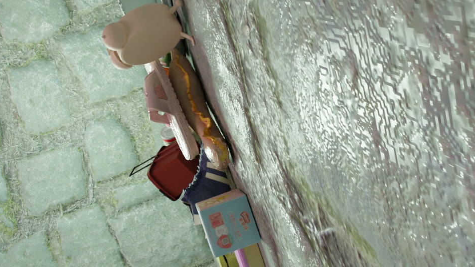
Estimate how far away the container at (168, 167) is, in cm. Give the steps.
Edges: (134, 166), (181, 193)
True span across the view: about 15.1 cm
Span in the image = sqrt((181 - 134)^2 + (193 - 166)^2) = 54 px
Focal length: about 460 px
Distance from the camera = focal length * true span / span in the image = 460 * 15.1 / 54 = 128.6 cm
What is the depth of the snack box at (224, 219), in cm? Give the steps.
Edges: (218, 195), (238, 249)
True span across the view: about 11.1 cm
Span in the image = sqrt((238 - 218)^2 + (249 - 195)^2) = 58 px
Distance from the camera = focal length * true span / span in the image = 460 * 11.1 / 58 = 88.0 cm
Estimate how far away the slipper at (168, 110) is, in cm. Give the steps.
Edges: (150, 62), (193, 159)
True span across the view: about 22.0 cm
Span in the image = sqrt((193 - 150)^2 + (159 - 62)^2) = 106 px
Distance from the camera = focal length * true span / span in the image = 460 * 22.0 / 106 = 95.5 cm
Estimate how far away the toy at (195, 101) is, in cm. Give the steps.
Edges: (171, 50), (221, 169)
True span across the view: about 25.9 cm
Span in the image = sqrt((221 - 171)^2 + (169 - 50)^2) = 129 px
Distance from the camera = focal length * true span / span in the image = 460 * 25.9 / 129 = 92.4 cm
